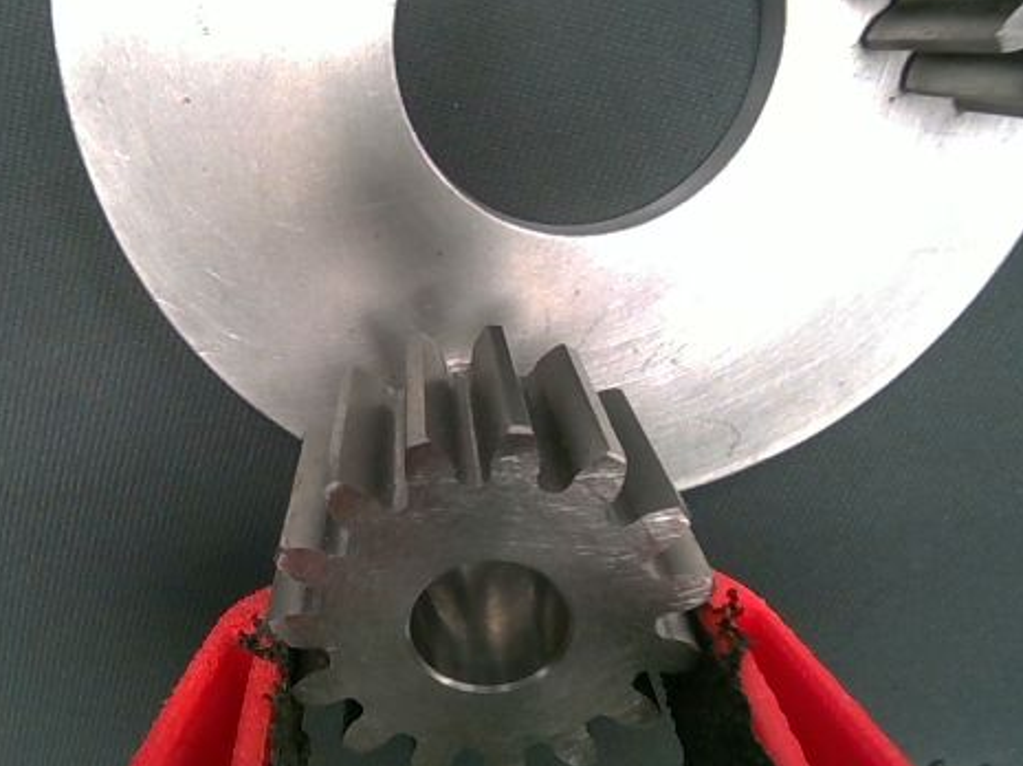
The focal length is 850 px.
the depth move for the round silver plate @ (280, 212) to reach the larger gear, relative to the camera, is closer
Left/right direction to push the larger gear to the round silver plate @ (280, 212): left.
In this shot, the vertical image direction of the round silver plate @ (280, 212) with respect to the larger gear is up.
